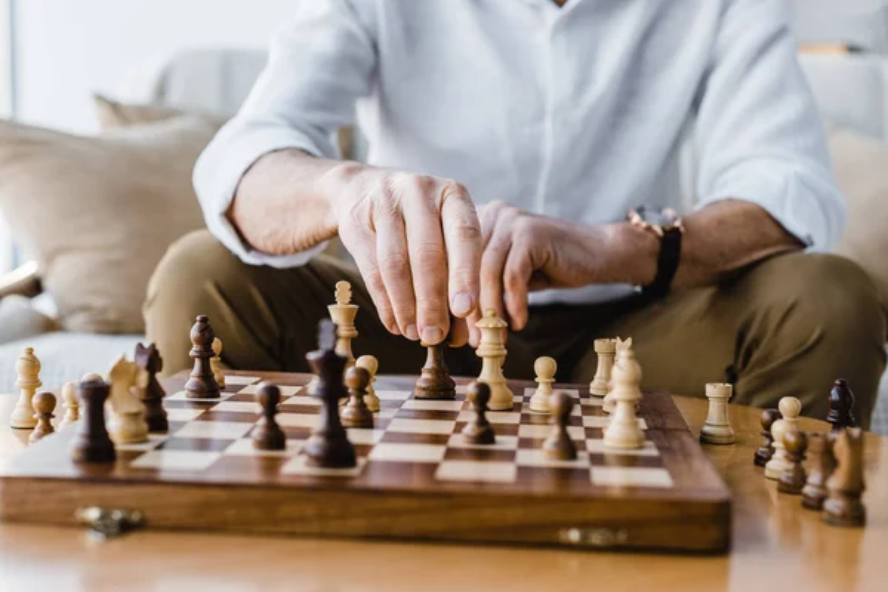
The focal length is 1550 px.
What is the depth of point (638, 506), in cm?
68.9
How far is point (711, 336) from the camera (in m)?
1.165
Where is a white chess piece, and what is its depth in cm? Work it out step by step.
Pixel: (625, 403)
Edges: (623, 449), (628, 339)
Size in the image = √((628 − 623)² + (449 − 339)²) = 110 px
True size ≈ 5.6 cm
Distance = focal length × true size / size in the image = 1550 × 5.6 / 110 = 78.9 cm
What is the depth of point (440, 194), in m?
0.960
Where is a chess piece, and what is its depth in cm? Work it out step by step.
Pixel: (330, 394)
Edges: (326, 320), (330, 468)
Size in the image = √((330 − 326)² + (468 − 320)²) = 148 px
True size ≈ 7.0 cm
Distance = focal length × true size / size in the image = 1550 × 7.0 / 148 = 73.3 cm
